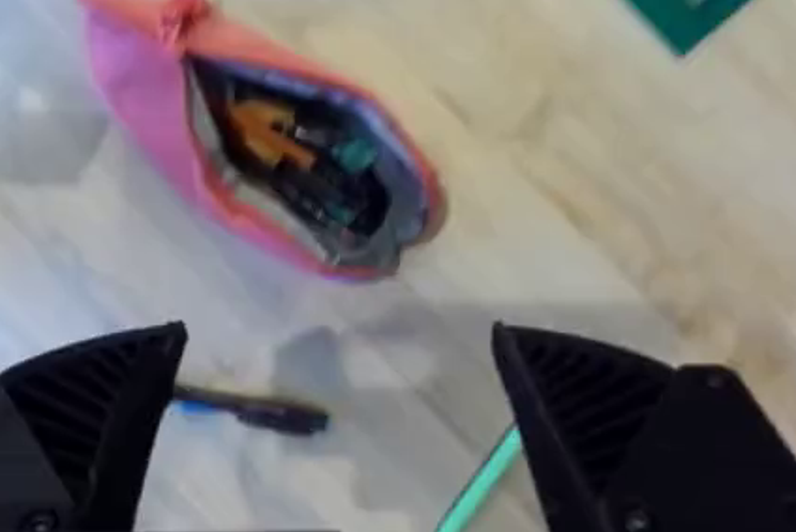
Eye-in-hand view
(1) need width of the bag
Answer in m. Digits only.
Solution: 0.089
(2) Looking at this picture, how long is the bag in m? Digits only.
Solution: 0.218
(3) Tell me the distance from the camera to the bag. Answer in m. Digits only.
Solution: 0.376
